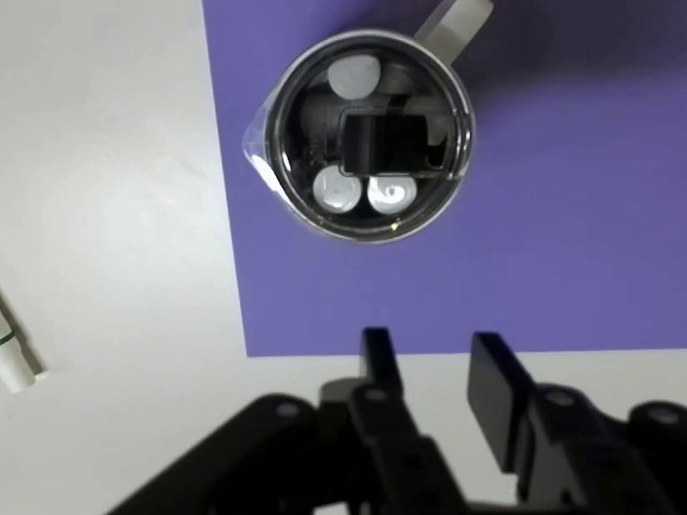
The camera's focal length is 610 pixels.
How wide is the lid at [381, 144] where the fingers would close on it, in m? Leave out the unit. -> 0.084
